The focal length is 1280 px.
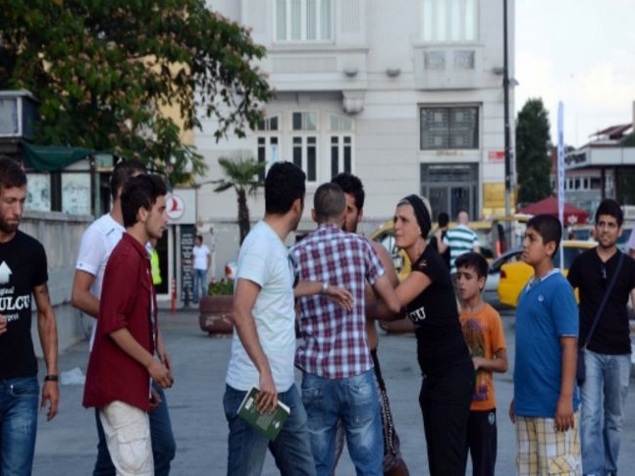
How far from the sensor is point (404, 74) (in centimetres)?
4105

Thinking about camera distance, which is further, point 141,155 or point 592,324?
point 141,155

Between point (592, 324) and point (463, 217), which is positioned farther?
point (463, 217)

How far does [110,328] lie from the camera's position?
600 centimetres

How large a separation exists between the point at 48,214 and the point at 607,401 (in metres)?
11.4

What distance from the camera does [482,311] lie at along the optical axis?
7.99 meters

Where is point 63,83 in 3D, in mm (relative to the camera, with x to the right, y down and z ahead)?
(-4461, -2704, 22569)

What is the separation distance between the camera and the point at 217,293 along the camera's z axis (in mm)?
22196

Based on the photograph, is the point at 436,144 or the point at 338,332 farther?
the point at 436,144

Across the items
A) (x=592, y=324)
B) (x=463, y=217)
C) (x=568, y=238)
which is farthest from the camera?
(x=568, y=238)

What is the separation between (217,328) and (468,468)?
40.6 ft

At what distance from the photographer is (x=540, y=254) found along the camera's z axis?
7.47 metres

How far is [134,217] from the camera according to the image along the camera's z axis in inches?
251

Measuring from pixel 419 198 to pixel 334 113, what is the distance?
34185 millimetres

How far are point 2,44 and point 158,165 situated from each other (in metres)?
3.63

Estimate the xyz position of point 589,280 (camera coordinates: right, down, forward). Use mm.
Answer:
(1929, 299, 9108)

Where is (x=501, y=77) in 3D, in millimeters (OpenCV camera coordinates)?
(5794, -5082, 40534)

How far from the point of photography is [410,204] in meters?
7.38

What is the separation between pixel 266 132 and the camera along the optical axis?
41.6 m

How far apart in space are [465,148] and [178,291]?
1060 cm

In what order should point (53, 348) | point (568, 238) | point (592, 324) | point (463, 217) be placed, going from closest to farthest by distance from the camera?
point (53, 348)
point (592, 324)
point (463, 217)
point (568, 238)

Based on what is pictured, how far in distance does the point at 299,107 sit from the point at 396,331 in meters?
33.9

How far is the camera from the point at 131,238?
20.5ft
